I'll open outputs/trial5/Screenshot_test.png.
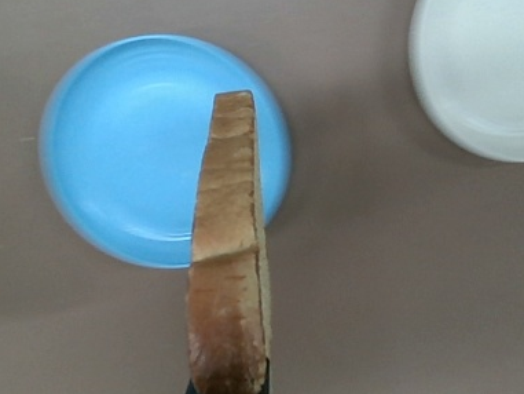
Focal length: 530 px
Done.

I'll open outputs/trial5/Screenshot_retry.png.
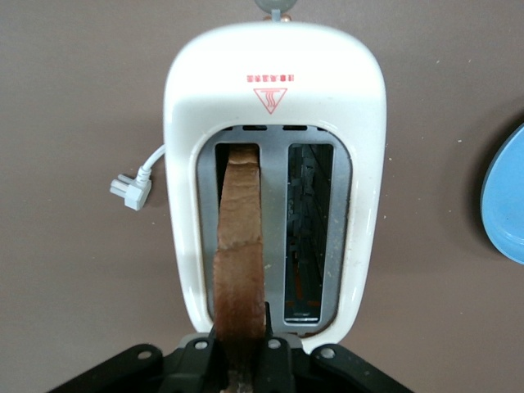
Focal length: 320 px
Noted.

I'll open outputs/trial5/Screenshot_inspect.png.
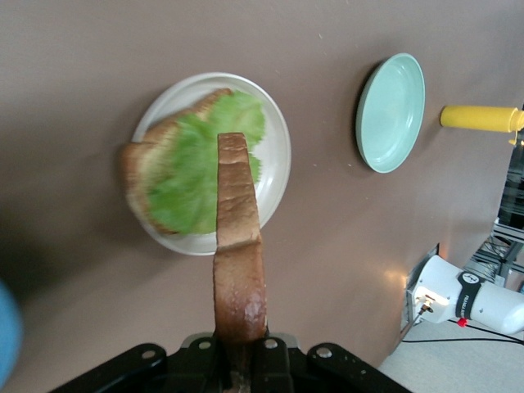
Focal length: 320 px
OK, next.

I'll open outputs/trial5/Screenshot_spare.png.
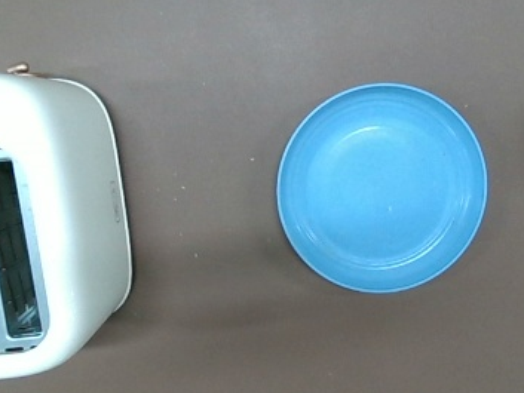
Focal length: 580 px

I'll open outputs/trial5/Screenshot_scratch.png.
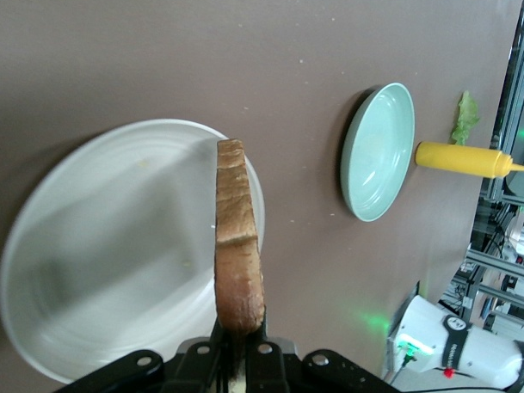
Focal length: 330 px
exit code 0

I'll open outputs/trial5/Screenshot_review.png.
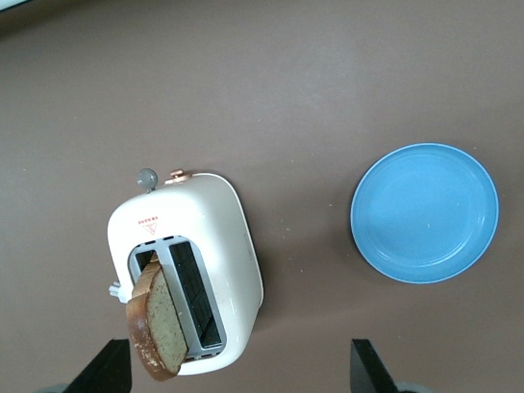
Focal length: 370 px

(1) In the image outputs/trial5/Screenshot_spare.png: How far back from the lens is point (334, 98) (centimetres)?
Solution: 52.8 centimetres
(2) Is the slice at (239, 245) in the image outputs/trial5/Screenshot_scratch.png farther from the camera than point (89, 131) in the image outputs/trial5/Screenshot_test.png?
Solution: No
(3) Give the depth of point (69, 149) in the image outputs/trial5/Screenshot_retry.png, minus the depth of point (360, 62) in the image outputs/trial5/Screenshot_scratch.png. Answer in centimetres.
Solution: -8.9 centimetres
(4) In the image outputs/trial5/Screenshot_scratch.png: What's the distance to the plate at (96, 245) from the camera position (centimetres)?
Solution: 23.2 centimetres
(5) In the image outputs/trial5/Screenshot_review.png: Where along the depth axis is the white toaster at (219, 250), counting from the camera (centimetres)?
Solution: 41.5 centimetres
